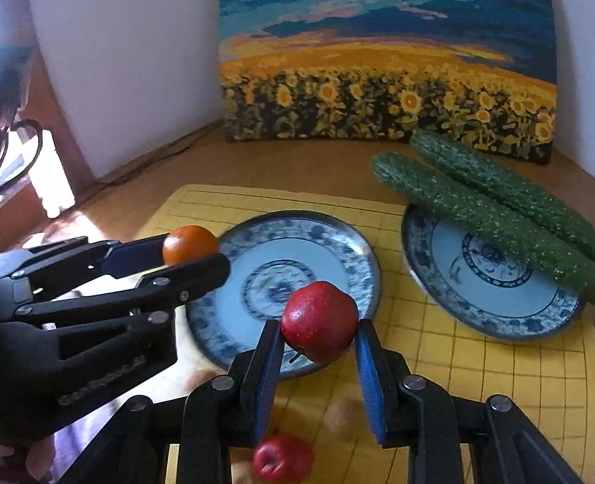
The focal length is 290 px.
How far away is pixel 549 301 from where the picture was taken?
0.157 metres

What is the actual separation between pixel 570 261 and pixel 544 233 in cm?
2.9

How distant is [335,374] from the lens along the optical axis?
0.167m

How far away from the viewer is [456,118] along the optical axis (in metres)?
0.314

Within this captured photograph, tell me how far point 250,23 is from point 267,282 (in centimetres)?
37.1

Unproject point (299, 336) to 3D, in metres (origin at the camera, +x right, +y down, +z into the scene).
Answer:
(0.001, 0.034, 0.103)

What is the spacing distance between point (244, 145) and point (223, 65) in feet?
0.447

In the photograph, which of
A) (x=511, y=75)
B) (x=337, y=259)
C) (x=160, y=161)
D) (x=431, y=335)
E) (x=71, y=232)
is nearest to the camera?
(x=431, y=335)

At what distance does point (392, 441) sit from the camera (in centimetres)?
5.9

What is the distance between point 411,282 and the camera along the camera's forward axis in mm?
205

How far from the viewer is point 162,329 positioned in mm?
81

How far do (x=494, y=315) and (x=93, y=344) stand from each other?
0.725 feet

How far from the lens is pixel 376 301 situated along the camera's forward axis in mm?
179

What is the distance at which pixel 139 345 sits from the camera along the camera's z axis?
2.87 inches

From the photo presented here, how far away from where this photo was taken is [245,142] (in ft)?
1.401

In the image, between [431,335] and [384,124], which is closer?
[431,335]

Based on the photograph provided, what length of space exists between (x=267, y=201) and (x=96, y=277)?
198 millimetres

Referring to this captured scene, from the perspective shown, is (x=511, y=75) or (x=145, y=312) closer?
(x=145, y=312)

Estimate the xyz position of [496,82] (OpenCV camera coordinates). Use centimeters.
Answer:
(25.2, -21.3, 27.0)

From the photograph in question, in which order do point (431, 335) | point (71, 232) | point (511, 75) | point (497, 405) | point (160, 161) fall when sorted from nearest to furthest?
point (497, 405), point (431, 335), point (511, 75), point (71, 232), point (160, 161)

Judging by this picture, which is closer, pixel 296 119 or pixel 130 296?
pixel 130 296

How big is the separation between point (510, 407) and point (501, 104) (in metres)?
0.384

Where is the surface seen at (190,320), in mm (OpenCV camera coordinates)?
(-79, 56, 196)
